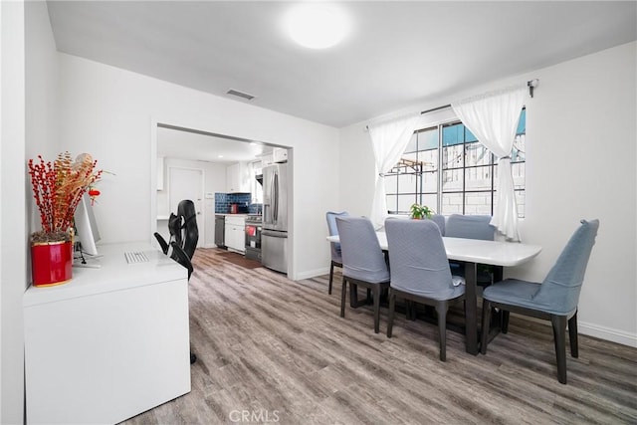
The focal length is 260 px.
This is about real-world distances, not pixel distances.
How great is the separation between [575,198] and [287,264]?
351 centimetres

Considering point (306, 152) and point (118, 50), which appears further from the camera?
point (306, 152)

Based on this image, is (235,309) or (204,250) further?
(204,250)

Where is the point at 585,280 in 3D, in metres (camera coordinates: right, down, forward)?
(2.38, 0.60, 2.34)

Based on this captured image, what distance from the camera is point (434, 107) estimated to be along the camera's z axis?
3334mm

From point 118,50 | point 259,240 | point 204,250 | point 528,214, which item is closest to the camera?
point 118,50

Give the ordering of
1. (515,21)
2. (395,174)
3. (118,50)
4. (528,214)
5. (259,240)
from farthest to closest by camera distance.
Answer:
1. (259,240)
2. (395,174)
3. (528,214)
4. (118,50)
5. (515,21)

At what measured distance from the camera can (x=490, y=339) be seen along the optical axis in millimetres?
2072

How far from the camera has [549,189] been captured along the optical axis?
8.21ft

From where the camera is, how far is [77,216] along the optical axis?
1556mm

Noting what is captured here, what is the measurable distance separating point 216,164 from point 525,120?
22.7ft

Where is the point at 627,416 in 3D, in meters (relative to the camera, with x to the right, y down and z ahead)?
(1.61, 1.06, 1.37)

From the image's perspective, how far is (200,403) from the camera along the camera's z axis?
146 centimetres

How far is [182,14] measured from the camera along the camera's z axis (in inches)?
70.6

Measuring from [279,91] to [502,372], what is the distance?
3.23m

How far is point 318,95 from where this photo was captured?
315 centimetres

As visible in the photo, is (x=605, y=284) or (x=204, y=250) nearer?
(x=605, y=284)

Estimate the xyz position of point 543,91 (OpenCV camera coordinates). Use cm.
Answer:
(217, -117, 254)

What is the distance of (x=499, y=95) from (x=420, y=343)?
2618mm

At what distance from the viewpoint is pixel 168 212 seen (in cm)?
662

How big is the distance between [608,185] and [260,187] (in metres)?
5.71

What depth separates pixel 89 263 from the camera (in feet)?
5.42

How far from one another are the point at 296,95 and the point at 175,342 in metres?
2.77
